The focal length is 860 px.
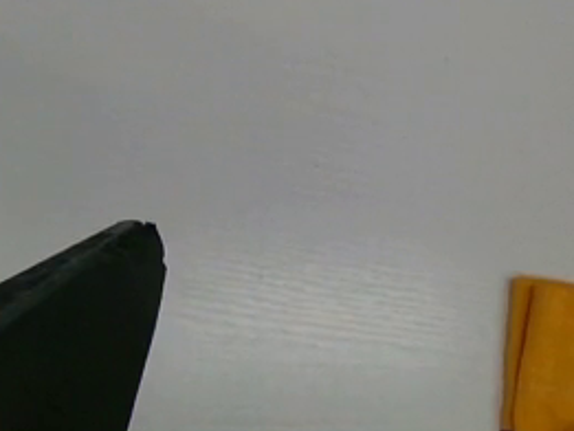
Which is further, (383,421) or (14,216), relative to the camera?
(383,421)

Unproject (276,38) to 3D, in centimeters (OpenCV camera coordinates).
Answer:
(-0.4, -7.5, 36.7)

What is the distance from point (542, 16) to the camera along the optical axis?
0.43 meters

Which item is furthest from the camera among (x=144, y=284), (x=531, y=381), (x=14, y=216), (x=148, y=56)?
(x=531, y=381)

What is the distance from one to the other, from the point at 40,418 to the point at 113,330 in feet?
0.08

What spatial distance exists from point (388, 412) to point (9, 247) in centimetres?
16.0

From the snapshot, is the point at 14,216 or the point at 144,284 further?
the point at 14,216

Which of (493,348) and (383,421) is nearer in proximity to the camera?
(383,421)

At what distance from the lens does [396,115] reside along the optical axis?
1.260ft

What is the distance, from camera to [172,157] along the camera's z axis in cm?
34.3

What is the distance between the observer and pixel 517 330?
0.39 m

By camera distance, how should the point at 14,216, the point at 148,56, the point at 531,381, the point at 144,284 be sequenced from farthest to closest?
the point at 531,381, the point at 148,56, the point at 14,216, the point at 144,284

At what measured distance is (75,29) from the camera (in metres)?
0.34

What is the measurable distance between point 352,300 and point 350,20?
124 mm

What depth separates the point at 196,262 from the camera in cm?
34.0

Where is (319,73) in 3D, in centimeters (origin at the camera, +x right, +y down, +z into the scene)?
(1.5, -6.1, 37.2)

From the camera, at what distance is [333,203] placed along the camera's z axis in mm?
365

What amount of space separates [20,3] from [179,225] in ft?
0.33

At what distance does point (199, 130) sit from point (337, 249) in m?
0.07

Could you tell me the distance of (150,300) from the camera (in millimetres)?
153

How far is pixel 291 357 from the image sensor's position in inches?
13.73

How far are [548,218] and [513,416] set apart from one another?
96 millimetres

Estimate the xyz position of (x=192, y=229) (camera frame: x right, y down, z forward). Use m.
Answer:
(-0.035, 0.005, 0.341)
